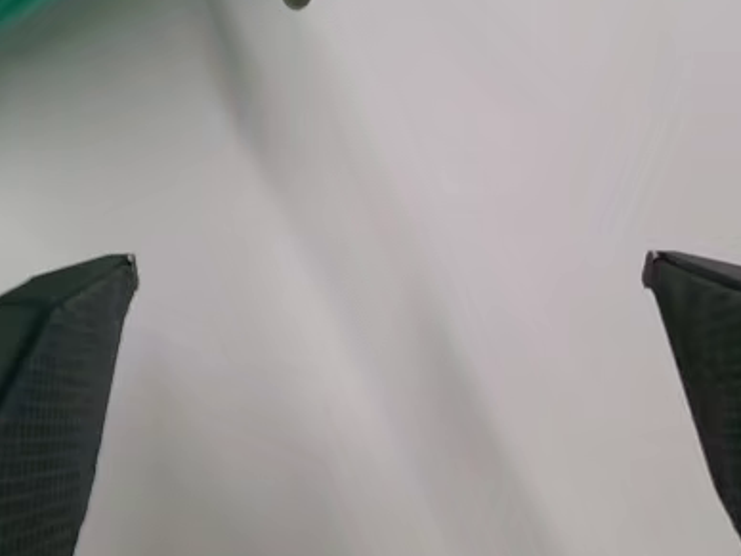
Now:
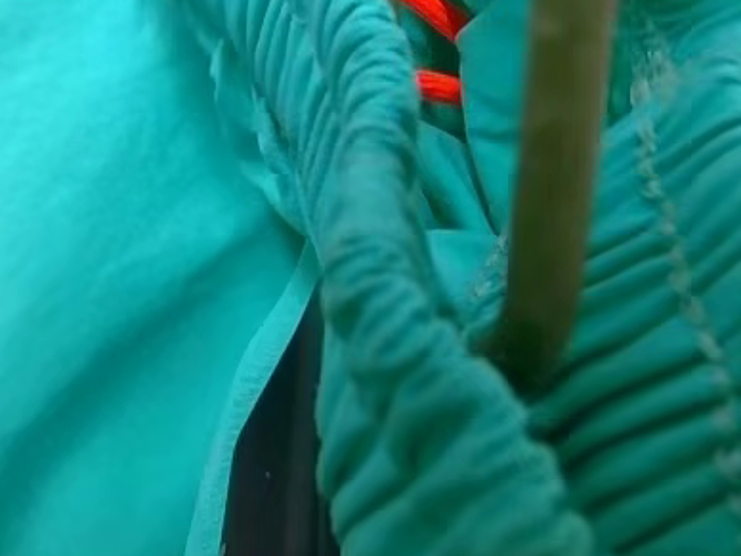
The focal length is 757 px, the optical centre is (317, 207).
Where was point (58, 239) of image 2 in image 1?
out of view
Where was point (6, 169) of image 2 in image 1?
out of view
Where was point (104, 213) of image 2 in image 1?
out of view
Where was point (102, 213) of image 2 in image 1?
out of view
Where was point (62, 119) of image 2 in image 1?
out of view
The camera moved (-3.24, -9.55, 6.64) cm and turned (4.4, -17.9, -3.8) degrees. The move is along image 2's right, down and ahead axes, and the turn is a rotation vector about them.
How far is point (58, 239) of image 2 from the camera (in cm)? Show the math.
Same point in image 1: out of view, so can't triangulate
Depth ≈ 9.7 cm
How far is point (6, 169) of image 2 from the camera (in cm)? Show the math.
Same point in image 1: out of view, so can't triangulate
Depth ≈ 10.0 cm
